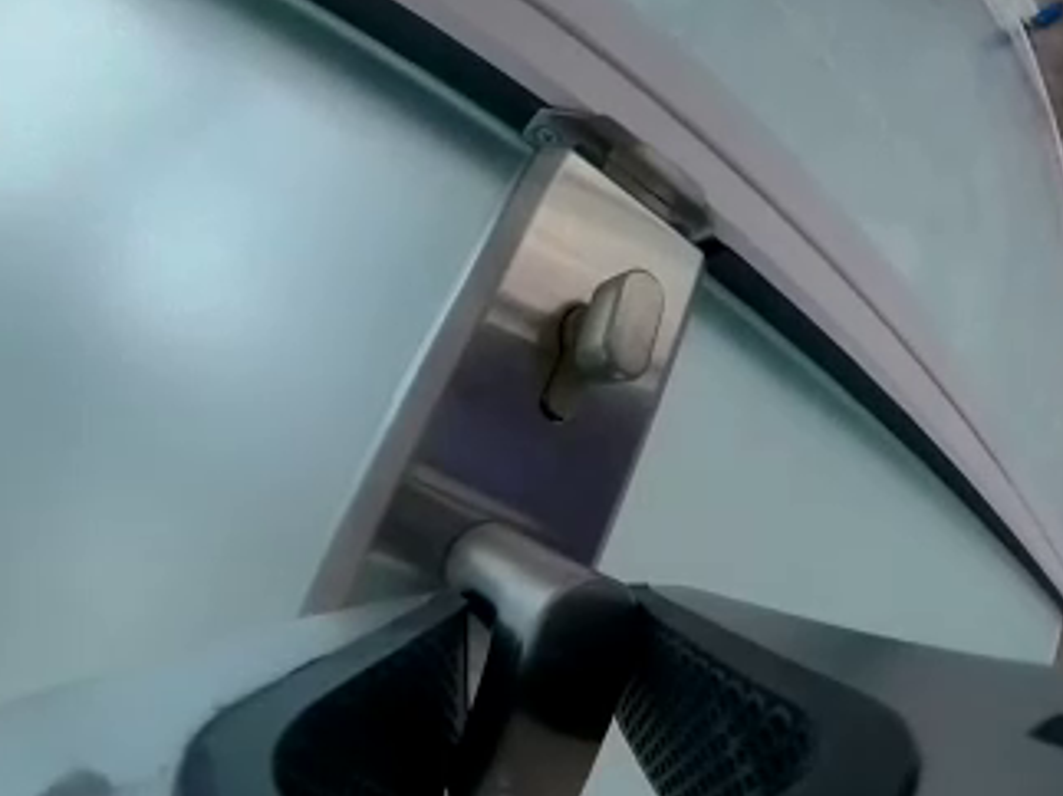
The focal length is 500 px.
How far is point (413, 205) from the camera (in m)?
0.181
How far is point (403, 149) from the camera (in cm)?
18.0
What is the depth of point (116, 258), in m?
0.137
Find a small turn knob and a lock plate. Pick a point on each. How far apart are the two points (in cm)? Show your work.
Small turn knob: at (610, 323), depth: about 12.1 cm
Lock plate: at (508, 396), depth: about 12.1 cm
Offset in the image plane: about 3.1 cm
Depth offset = 12.1 - 12.1 = 0.0 cm
Straight-line distance = sqrt(offset in the image plane^2 + depth offset^2) = sqrt(3.1^2 + 0.0^2) = 3.1 cm
